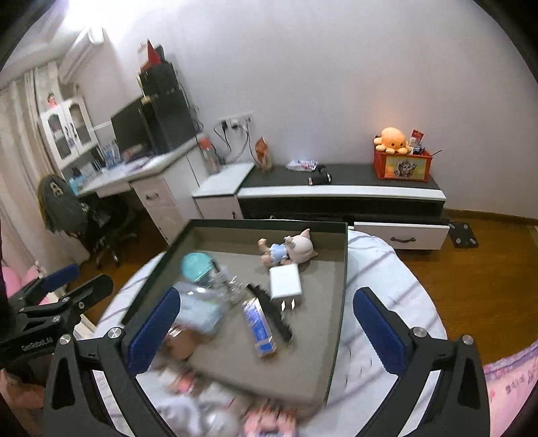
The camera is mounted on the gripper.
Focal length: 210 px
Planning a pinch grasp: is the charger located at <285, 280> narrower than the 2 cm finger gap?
No.
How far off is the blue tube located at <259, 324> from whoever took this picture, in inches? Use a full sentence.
Looking through the camera, the blue tube located at <259, 324> is about 9.2 in away.
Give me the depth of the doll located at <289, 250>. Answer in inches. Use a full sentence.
The doll located at <289, 250> has a depth from the camera of 11.8 in.
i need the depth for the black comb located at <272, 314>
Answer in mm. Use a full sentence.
Looking through the camera, the black comb located at <272, 314> is about 239 mm away.
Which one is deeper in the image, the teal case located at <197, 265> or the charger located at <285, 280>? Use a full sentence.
Between the teal case located at <197, 265> and the charger located at <285, 280>, the one that lies farther from the camera is the teal case.
